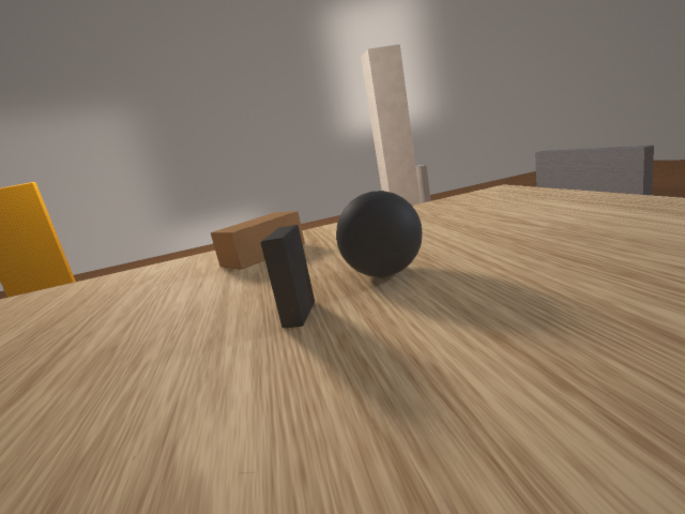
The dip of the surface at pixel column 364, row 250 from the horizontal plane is 86°.
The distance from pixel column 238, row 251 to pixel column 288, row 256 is 18 centimeters.
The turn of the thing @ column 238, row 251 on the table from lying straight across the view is 49°.
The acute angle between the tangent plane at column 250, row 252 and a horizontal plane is 90°.
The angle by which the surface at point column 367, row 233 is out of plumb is 15°.
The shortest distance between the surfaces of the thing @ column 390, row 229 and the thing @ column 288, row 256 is 3 centimeters.
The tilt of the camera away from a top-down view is 74°.
